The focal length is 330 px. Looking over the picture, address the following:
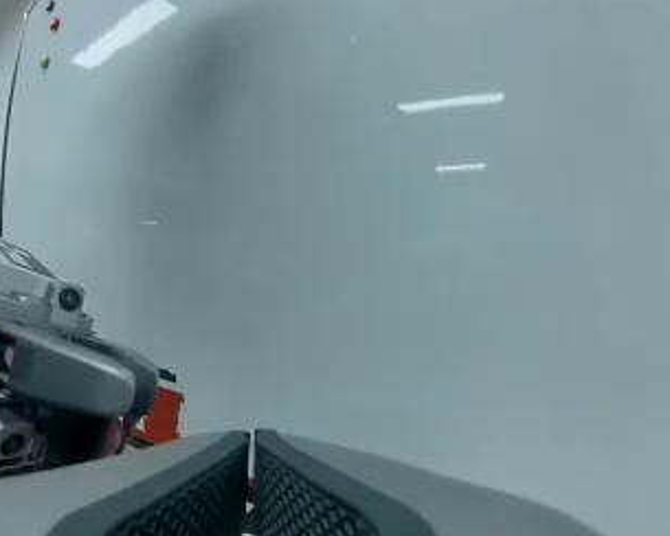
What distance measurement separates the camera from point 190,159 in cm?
30.9

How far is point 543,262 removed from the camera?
21.9 cm

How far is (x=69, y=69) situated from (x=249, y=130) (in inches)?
16.48

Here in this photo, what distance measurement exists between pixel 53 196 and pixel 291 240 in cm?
43.9

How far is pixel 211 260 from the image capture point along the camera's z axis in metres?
0.305

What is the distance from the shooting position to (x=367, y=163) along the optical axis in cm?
25.4

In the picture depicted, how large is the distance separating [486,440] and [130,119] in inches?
19.32

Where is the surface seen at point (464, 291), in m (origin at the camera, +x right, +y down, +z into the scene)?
(0.093, 0.016, 0.237)

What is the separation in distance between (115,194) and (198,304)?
0.635 feet

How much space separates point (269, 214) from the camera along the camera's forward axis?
0.928 ft

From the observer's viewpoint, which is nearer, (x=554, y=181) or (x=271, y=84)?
(x=554, y=181)

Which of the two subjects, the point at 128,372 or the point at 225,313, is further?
the point at 225,313

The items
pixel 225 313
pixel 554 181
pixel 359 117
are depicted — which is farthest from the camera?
pixel 225 313

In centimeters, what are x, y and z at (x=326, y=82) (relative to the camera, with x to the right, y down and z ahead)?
(-0.3, -15.4, 25.9)

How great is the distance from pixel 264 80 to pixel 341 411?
0.987 ft

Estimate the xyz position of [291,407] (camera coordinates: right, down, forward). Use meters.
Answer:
(-0.036, 0.125, 0.283)

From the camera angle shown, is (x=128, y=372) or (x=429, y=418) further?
(x=429, y=418)

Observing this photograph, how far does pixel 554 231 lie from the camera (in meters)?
0.216

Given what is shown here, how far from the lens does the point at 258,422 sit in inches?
11.56

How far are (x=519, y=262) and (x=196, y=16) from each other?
0.397m

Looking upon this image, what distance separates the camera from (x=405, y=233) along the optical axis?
9.80 inches

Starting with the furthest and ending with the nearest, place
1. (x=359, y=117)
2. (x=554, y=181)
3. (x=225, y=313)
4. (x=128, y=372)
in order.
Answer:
(x=225, y=313)
(x=359, y=117)
(x=554, y=181)
(x=128, y=372)

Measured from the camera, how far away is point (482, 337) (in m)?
0.234
